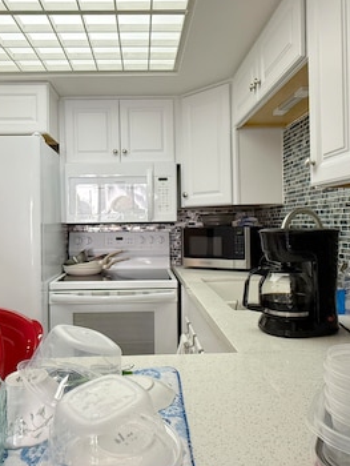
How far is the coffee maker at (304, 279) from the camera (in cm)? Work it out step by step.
Opposite edges: (295, 208), (295, 338)
True size ≈ 39.5 cm
Apparent size = 338 − 208 = 130 px
Focal length ≈ 350 px
Distance = focal length × true size / apparent size = 350 × 39.5 / 130 = 106.3 cm
